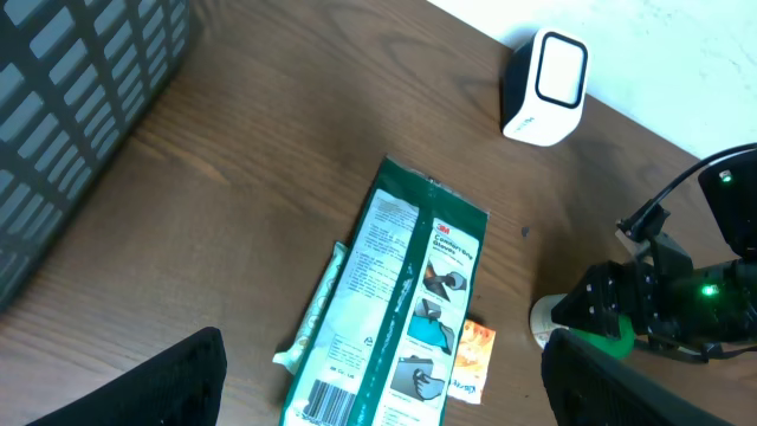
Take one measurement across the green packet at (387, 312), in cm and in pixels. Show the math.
Real span ≈ 12.9 cm
Opposite edges: (334, 291), (458, 342)
Span in pixels = √((458 − 334)² + (342 − 291)²) = 134 px
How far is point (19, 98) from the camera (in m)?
0.172
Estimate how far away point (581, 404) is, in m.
0.080
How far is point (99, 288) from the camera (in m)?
0.311
